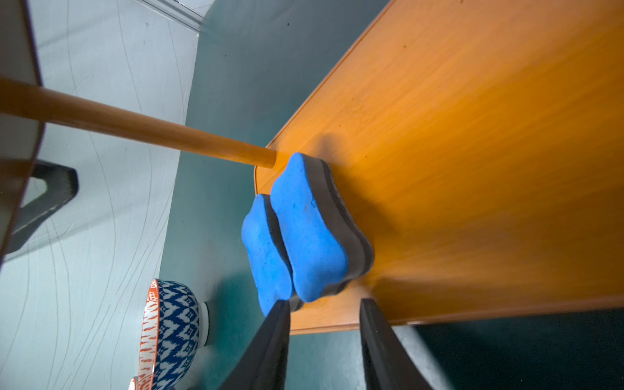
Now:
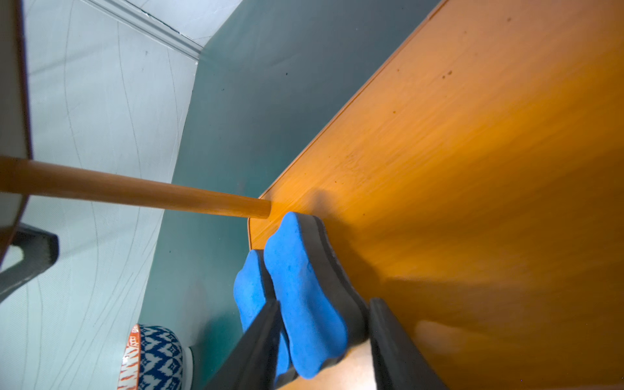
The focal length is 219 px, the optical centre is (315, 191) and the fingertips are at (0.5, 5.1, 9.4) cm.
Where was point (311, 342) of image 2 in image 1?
[312, 270]
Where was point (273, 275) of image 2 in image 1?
[278, 214]
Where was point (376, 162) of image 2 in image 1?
[381, 100]
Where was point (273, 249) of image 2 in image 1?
[279, 190]
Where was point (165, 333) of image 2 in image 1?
[181, 287]
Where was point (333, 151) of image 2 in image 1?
[339, 95]
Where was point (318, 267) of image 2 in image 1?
[321, 203]
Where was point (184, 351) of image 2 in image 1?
[199, 304]
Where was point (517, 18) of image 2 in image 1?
out of view
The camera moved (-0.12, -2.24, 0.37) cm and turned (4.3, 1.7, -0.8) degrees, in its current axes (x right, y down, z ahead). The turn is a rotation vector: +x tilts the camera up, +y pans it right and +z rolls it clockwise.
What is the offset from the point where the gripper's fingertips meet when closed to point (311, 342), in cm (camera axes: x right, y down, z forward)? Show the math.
Same point in image 1: (312, 270)
Lens distortion: small
Corrected for the turn = (312, 270) rotated by (-4.3, -1.7, 0.8) degrees = (304, 289)
Parallax in y = 289 − 342 = -53 px
Pixels from centre = 289 − 191 = 98 px
Depth = (focal length × move down − pixels from centre × move ahead) ÷ parallax = (219 × (-2.24) − 98 × 0.37) ÷ (-53) = (-490.56 − 36.26) ÷ (-53) = -526.82 ÷ (-53) = 9.9 cm
Right of the camera ≈ -0.2 cm
Down from the camera ≈ 6.4 cm
From the fingertips = (right, down, depth) − fingertips = (-0.2, 6.4, 9.9) − (0.5, 5.1, 9.4) = (-0.7, 1.3, 0.5) cm
If I closed now, would that point be between the fingertips? maybe
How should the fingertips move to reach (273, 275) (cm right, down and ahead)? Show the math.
Same point in image 1: (278, 214)
Lens distortion: small, but non-square pixels can throw off triangulation
Depth by eye ≈ 12.6 cm
Right of the camera ≈ -2.5 cm
Down from the camera ≈ 4.5 cm
From the fingertips = (right, down, depth) − fingertips = (-2.5, 4.5, 12.6) − (0.5, 5.1, 9.4) = (-3.0, -0.6, 3.2) cm
If I closed now, would that point be between the fingertips? no
